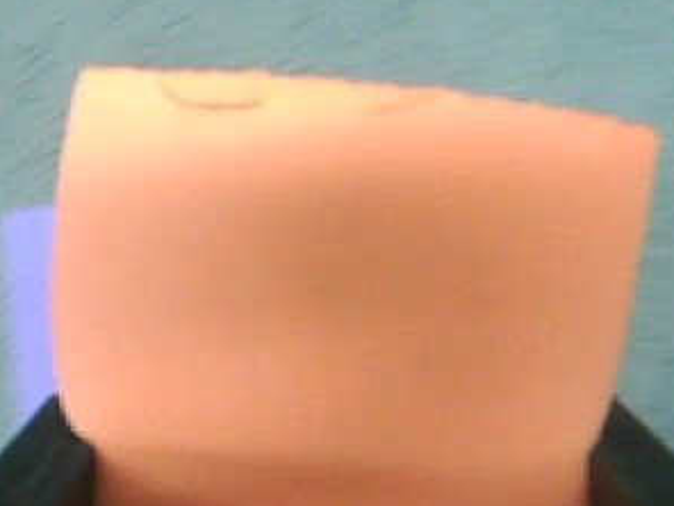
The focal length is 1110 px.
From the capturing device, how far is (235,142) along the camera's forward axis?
10.3 centimetres

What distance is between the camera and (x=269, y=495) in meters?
0.10

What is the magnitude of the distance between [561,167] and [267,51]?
0.879 ft

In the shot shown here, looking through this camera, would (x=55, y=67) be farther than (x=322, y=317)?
Yes

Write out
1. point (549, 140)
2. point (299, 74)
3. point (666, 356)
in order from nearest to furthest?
1. point (549, 140)
2. point (666, 356)
3. point (299, 74)

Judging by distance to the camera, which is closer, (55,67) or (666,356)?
(666,356)

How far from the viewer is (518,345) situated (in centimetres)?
10.2

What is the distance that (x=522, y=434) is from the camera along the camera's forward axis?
0.334 ft

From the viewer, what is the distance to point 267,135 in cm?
10.2

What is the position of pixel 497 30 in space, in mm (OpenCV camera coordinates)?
(52, -72, 361)

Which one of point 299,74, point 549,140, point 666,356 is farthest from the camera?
point 299,74

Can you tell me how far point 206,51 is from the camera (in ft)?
1.18

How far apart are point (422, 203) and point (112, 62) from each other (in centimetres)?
27.5

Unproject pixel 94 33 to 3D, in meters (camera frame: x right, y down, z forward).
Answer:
(-0.079, -0.072, 0.362)

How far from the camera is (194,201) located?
0.10 meters

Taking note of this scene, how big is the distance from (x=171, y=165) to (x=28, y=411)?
16.8 cm

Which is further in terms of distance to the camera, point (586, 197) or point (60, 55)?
point (60, 55)

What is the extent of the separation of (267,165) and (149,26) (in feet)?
0.90

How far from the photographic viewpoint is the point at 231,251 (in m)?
0.10

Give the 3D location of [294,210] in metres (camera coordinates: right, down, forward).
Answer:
(-0.004, -0.004, 0.102)

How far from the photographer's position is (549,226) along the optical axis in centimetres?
10.1

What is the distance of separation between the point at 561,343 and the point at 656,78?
27.3cm
